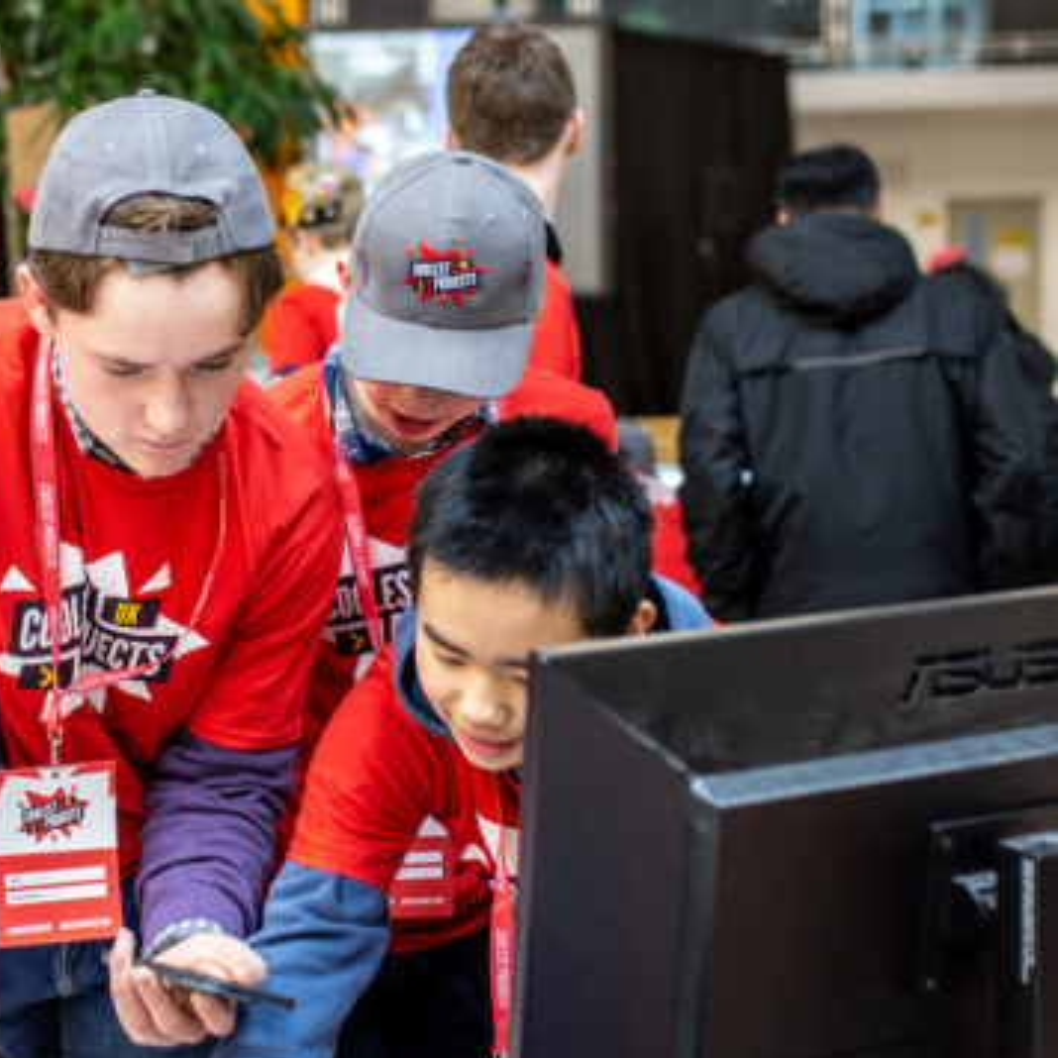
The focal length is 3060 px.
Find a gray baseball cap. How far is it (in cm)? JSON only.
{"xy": [444, 277], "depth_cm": 240.9}
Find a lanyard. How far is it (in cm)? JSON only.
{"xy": [54, 551], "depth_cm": 228.6}
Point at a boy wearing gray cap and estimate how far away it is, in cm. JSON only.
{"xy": [75, 637], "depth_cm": 233.7}
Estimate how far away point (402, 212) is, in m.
2.430
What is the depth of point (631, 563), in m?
2.150
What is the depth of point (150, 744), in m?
2.451
